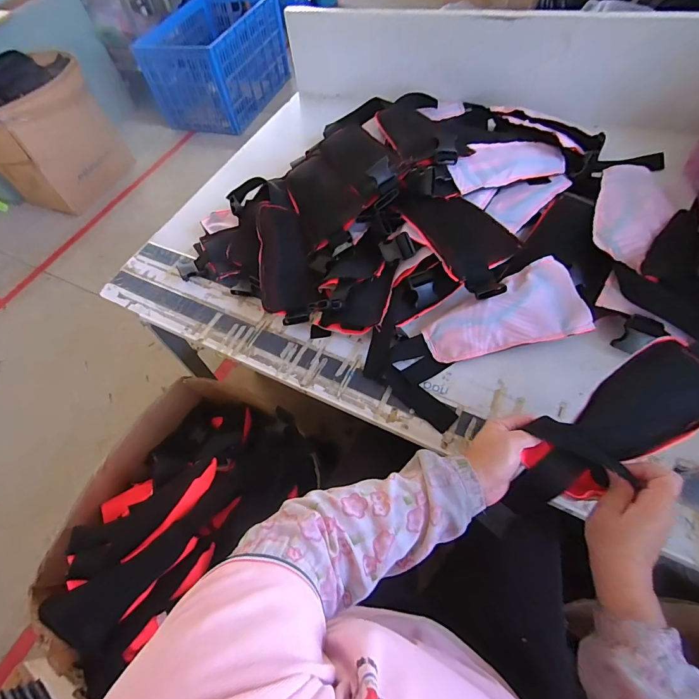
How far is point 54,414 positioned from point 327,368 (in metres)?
1.454

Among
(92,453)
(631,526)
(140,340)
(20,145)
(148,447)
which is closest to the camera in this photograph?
(631,526)

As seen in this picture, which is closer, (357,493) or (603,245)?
(357,493)

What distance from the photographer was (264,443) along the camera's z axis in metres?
0.857

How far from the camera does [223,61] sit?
2.060 metres

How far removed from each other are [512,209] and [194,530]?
815 mm

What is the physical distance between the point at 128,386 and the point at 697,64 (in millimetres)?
1842

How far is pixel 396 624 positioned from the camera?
1.315ft

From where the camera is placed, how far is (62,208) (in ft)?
6.864

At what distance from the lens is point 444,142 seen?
0.690 meters

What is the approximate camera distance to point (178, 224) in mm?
878

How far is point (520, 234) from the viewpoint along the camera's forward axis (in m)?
0.679

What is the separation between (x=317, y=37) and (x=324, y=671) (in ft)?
4.252

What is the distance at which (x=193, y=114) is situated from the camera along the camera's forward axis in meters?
2.336

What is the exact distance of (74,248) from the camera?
193.7cm

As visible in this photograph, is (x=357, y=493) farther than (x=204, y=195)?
No

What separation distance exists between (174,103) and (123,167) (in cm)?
51.4

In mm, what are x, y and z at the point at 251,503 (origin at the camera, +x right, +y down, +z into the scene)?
(-204, 317, 773)

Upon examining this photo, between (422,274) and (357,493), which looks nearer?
(357,493)

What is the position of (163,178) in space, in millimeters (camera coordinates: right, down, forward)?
(-1042, -954, 2066)

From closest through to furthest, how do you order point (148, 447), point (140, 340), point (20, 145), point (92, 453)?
point (148, 447), point (92, 453), point (140, 340), point (20, 145)

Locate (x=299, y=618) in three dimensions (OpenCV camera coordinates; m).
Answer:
(-0.034, 0.180, 0.253)

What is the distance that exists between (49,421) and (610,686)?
1.828m
